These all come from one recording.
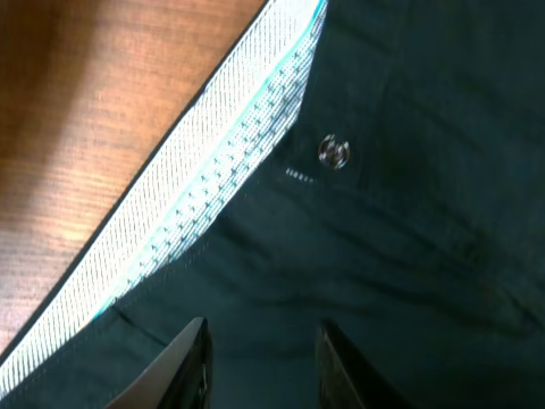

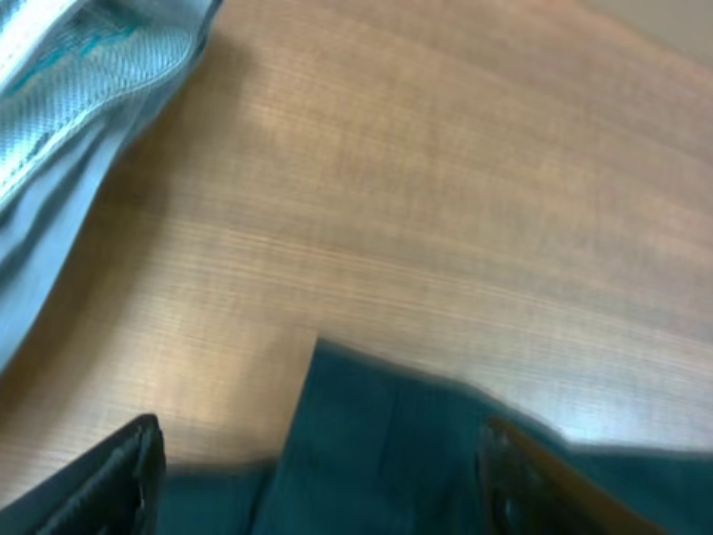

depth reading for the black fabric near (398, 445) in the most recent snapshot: 8.3 inches
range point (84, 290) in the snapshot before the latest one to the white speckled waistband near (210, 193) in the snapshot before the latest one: 2.9 inches
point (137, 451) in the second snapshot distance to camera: 3.1 inches
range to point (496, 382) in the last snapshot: 9.4 inches
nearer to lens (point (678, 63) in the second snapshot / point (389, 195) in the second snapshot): point (389, 195) in the second snapshot
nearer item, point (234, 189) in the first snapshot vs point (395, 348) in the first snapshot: point (234, 189) in the first snapshot
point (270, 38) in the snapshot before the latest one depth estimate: 6.5 inches
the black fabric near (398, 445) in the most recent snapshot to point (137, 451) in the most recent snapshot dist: 5.8 inches
